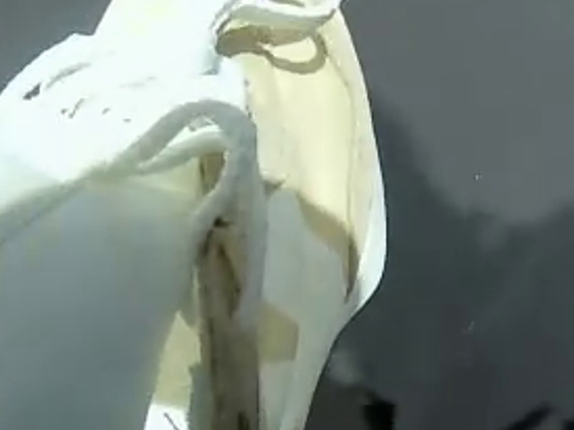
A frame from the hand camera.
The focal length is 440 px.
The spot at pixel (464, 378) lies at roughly 8.4 inches from the camera.
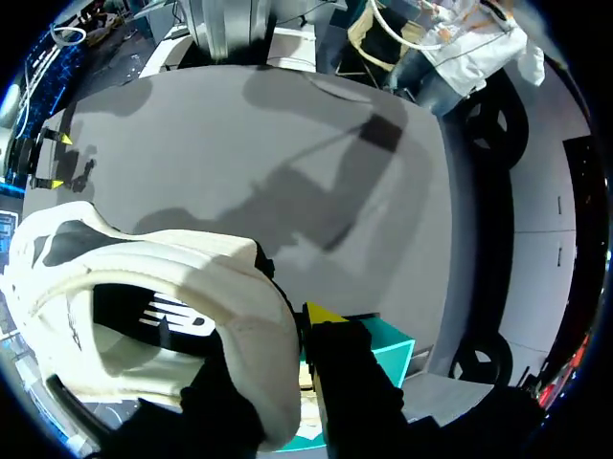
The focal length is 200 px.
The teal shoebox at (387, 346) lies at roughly 11.1 inches from the camera.
